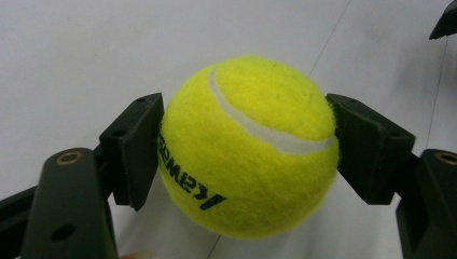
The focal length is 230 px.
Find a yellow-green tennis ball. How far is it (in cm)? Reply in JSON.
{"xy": [248, 142], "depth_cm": 6.7}
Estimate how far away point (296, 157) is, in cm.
6.9
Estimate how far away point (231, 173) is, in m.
0.067
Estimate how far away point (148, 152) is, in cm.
8.8
